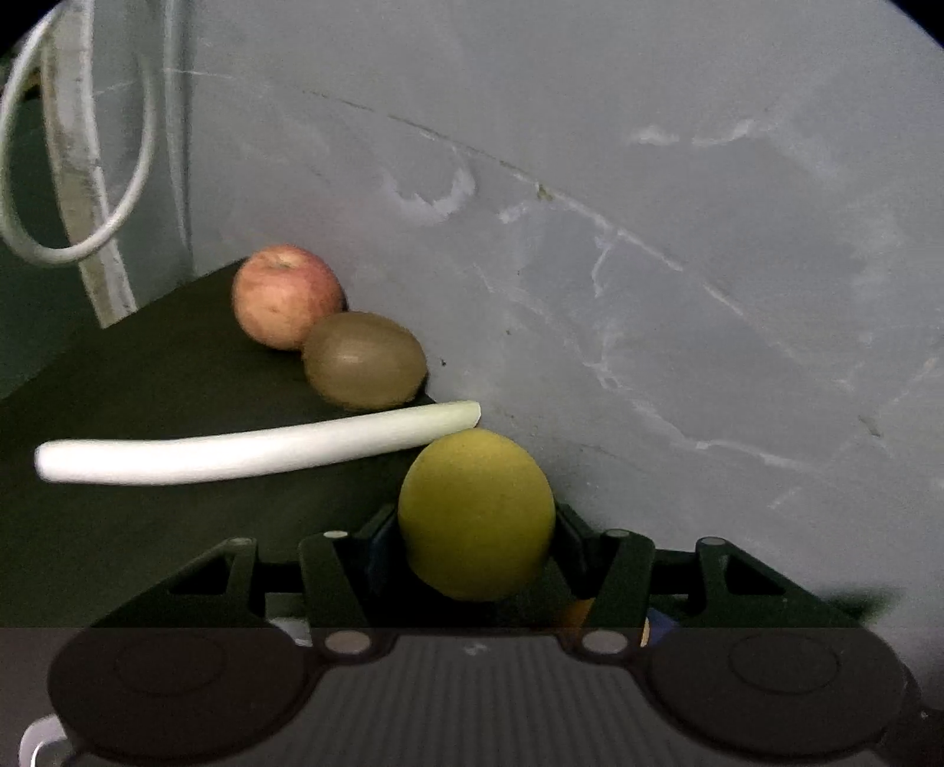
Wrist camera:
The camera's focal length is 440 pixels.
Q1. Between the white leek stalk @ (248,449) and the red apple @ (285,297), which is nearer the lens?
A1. the white leek stalk

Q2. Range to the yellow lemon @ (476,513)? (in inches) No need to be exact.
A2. 5 inches

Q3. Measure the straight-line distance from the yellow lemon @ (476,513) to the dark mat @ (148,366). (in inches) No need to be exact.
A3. 9 inches

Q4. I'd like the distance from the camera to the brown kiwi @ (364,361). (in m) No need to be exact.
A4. 0.21 metres

